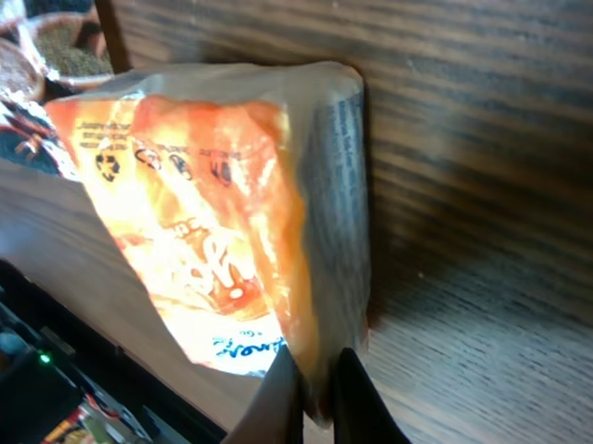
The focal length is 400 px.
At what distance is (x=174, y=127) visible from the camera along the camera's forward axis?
0.216 feet

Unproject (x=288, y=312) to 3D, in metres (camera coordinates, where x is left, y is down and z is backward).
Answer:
(0.001, 0.016, -0.071)

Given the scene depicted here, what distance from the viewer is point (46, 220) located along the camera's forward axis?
23.5 cm

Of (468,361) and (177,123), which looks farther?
(468,361)

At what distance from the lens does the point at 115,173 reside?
78mm

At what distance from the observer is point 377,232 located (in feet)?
0.276

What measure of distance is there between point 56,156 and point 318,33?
0.088 metres

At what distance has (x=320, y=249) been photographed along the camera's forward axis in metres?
0.070

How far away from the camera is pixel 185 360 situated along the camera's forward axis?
24.1 centimetres

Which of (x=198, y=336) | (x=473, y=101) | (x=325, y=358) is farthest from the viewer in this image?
(x=198, y=336)

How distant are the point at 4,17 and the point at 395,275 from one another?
98 mm

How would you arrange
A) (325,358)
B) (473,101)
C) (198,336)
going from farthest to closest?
(198,336) → (325,358) → (473,101)

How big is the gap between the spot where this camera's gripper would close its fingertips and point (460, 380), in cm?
3.4

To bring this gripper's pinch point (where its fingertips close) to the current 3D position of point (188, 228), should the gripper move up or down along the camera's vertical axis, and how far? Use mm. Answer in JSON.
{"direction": "up", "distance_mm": 33}

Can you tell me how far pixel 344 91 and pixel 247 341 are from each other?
6.1 centimetres

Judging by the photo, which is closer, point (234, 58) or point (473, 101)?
point (473, 101)

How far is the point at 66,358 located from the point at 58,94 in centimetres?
32.0

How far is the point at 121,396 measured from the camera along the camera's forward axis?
12.75 inches

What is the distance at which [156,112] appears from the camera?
67mm

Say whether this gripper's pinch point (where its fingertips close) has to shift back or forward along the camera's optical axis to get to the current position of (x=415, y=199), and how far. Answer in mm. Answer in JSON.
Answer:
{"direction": "back", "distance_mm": 21}

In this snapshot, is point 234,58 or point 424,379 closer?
point 234,58

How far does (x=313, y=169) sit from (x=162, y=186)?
3.0cm

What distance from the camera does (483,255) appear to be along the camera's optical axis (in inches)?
2.80

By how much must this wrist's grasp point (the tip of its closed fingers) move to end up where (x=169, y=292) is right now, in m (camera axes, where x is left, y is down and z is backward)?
(0.037, -0.018, 0.000)

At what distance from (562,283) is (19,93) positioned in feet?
0.395

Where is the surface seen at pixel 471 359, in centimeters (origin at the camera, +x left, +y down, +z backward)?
(-4.0, 3.2, -8.9)

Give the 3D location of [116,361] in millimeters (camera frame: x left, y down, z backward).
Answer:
(147, 116, -342)
